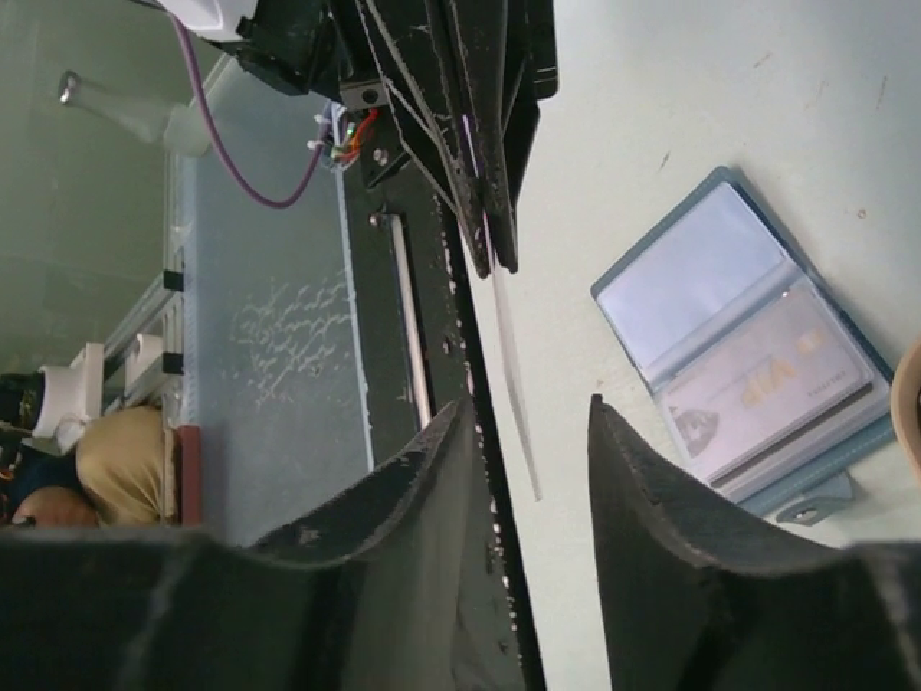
Suppose a robot must pull the pocketed card at column 786, row 367, not push it, so it ends up further off-centre in the image. Which side of the pocketed card at column 786, row 367 should the gripper hold, left or right?
Right
If this photo were rotated 90 degrees counterclockwise, would the pocketed card at column 786, row 367 end up nearer the top or bottom?
Top
